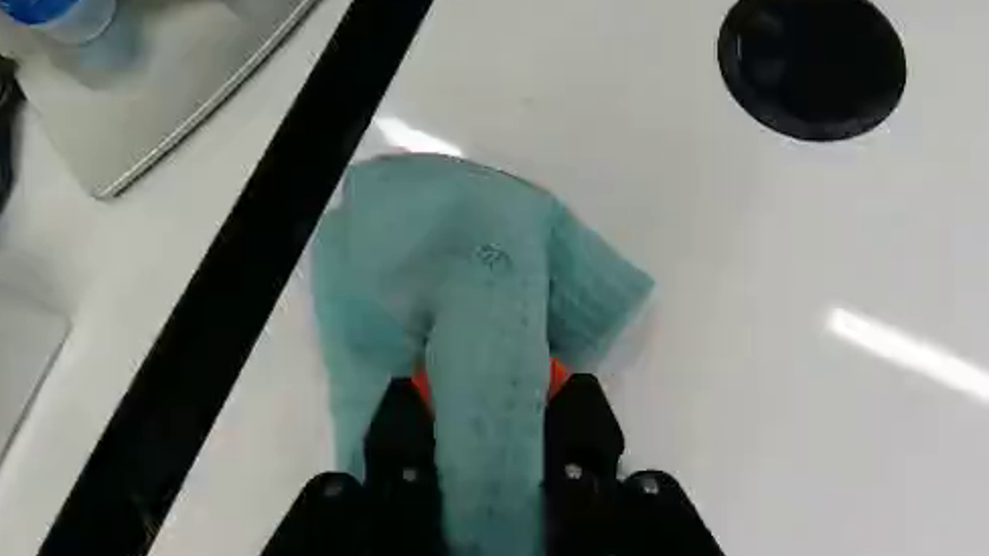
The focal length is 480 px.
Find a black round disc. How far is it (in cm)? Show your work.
Position in the image: (811, 59)
Edges: (718, 59), (904, 59)
Apparent size = 904 - 718 = 186 px
Real size ≈ 9.0 cm
Distance = focal length · real size / apparent size = 480 · 9.0 / 186 = 23.2 cm
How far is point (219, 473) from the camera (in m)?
0.202
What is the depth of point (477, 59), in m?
0.239
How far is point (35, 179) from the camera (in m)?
0.295
